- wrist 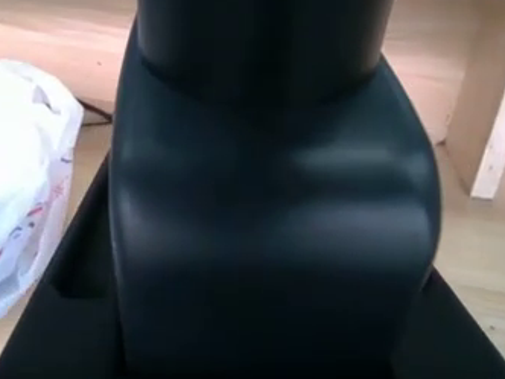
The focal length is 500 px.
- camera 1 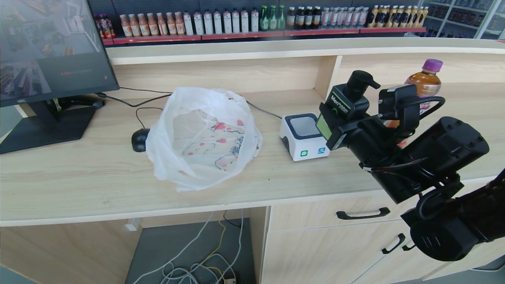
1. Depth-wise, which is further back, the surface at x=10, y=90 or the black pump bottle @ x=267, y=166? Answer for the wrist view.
The surface at x=10, y=90 is the more distant one.
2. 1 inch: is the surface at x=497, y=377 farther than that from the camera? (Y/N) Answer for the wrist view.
Y.
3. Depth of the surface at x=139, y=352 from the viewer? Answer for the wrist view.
Close to 2.6 inches.
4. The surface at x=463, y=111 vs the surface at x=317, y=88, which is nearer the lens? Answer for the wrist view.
The surface at x=317, y=88 is closer.
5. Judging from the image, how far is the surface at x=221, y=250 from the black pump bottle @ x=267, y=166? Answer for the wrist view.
~0.4 inches
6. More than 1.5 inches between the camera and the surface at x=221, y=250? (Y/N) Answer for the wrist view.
Y.
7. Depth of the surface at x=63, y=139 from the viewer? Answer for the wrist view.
Its depth is about 13.6 inches.
